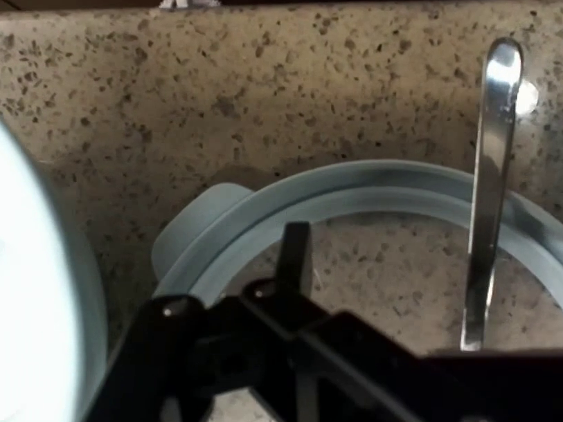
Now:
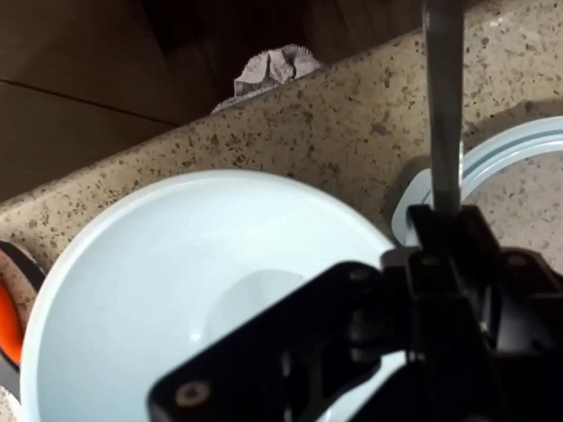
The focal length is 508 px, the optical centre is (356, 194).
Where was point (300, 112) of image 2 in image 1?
[133, 46]
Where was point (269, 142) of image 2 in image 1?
[76, 70]
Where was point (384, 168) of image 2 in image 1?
[210, 159]
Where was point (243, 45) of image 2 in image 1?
hidden
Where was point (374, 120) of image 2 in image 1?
[224, 92]
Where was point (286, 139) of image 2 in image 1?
[100, 73]
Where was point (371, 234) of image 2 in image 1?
[40, 211]
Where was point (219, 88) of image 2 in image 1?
hidden
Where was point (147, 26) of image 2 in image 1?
out of view
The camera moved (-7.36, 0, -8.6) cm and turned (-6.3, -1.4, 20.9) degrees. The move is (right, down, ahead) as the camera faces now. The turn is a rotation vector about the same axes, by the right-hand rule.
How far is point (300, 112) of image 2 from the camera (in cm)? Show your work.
Match in image 1: (133, 46)
Lens distortion: small
Corrected for the turn = (133, 46) rotated by (6.3, 1.4, -20.9) degrees = (92, 77)
Parallax in x = 92 - 300 = -208 px
Pixels from centre = 92 - 356 = -264 px
Depth = (focal length × move right - pixels from centre × move ahead) / parallax = (508 × (-7.36) - (-264) × (-8.6)) / (-208) = (-3738.88 - 2270.4) / (-208) = -6009.28 / (-208) = 28.9 cm
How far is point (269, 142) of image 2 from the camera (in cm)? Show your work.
Match in image 1: (76, 70)
Lens distortion: small
Corrected for the turn = (76, 70) rotated by (6.3, 1.4, -20.9) degrees = (50, 121)
Parallax in x = 50 - 269 = -219 px
Pixels from centre = 50 - 356 = -306 px
Depth = (focal length × move right - pixels from centre × move ahead) / parallax = (508 × (-7.36) - (-306) × (-8.6)) / (-219) = (-3738.88 - 2631.6) / (-219) = -6370.48 / (-219) = 29.1 cm
